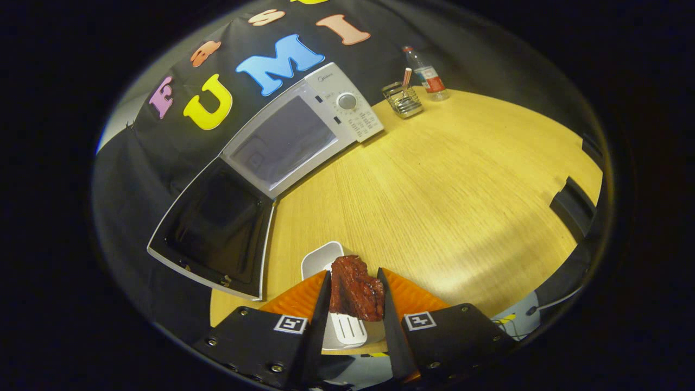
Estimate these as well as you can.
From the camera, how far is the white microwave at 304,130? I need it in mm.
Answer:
398
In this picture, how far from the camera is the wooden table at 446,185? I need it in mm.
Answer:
218
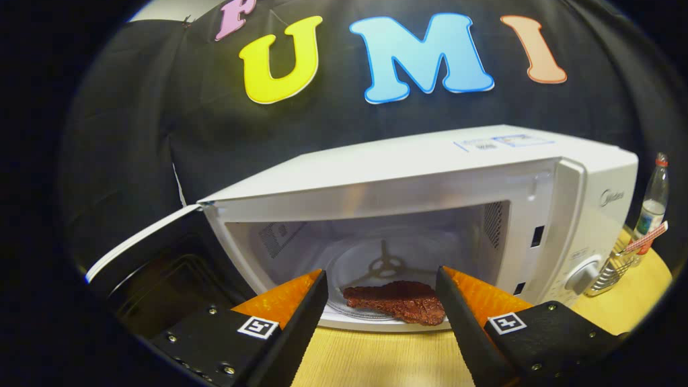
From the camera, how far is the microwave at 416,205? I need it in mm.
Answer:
111
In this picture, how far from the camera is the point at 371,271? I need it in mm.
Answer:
297
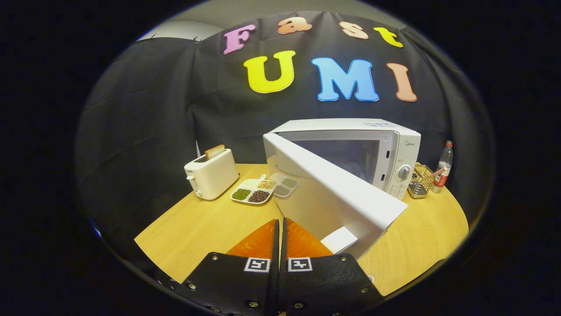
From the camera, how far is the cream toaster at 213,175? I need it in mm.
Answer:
481
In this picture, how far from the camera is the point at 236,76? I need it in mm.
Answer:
688
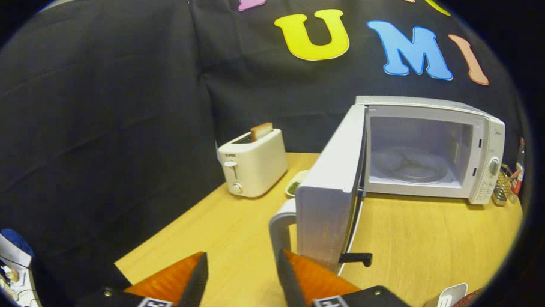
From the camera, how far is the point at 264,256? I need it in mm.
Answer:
307
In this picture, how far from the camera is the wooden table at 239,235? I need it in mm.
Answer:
375
